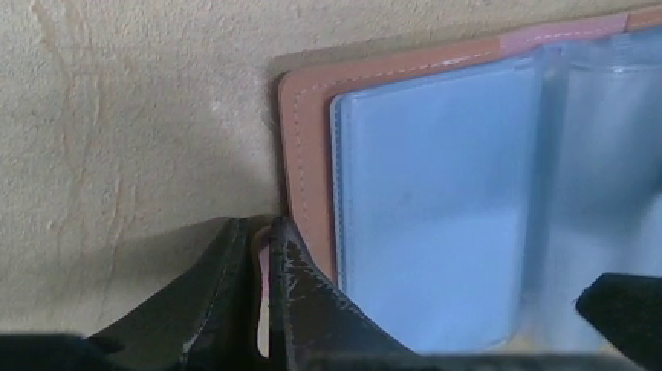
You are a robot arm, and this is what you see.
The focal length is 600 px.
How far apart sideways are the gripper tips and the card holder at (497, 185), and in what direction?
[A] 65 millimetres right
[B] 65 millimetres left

A

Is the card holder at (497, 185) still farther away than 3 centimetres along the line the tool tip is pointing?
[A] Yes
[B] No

B

